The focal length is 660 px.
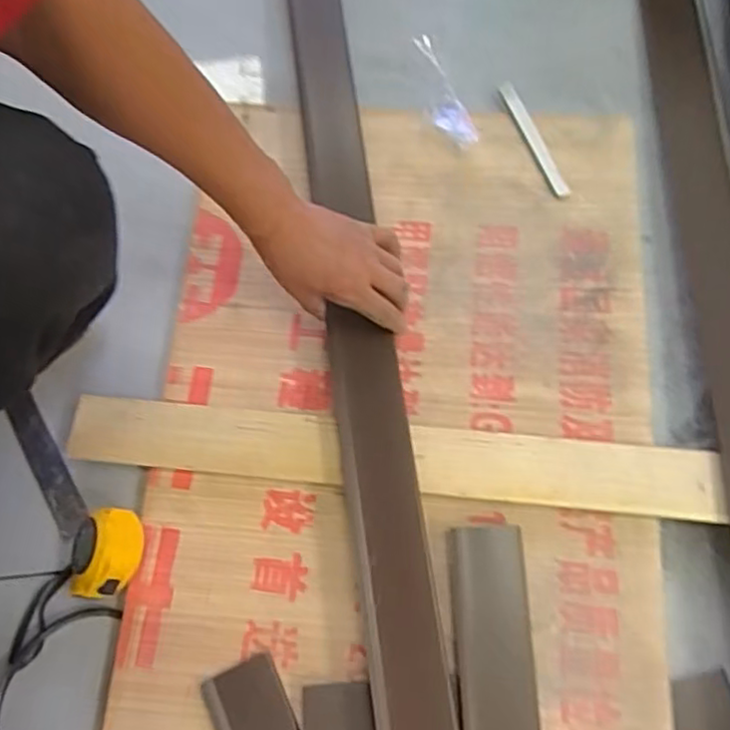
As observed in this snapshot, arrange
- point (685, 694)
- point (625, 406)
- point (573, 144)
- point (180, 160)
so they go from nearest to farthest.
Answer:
point (180, 160) → point (685, 694) → point (625, 406) → point (573, 144)

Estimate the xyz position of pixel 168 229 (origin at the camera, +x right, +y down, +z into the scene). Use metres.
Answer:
(-0.195, -0.134, 0.652)

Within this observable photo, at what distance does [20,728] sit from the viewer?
0.52 meters

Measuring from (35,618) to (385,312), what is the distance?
1.299 ft

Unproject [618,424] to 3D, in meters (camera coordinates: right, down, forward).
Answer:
(0.225, 0.053, 0.596)

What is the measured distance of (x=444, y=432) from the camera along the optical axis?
0.58 meters

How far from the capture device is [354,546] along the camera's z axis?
0.56 metres

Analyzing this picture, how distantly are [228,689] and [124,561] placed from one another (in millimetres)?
133

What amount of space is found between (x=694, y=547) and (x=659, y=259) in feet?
0.89

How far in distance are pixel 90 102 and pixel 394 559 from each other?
400 millimetres

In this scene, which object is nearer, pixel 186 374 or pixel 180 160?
pixel 180 160

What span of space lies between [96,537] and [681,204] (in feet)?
2.08

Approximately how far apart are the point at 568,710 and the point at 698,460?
0.753 feet

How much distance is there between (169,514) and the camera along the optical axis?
57.3 cm

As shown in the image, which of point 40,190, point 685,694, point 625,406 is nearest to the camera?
point 40,190

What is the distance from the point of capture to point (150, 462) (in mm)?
579

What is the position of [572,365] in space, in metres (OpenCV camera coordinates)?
(0.190, 0.000, 0.614)

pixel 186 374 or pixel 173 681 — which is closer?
pixel 173 681

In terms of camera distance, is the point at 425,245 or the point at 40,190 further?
the point at 425,245

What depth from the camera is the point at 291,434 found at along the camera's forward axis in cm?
57.3

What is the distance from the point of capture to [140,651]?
1.766ft

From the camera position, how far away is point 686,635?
548 mm

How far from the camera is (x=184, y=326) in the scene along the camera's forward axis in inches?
24.69
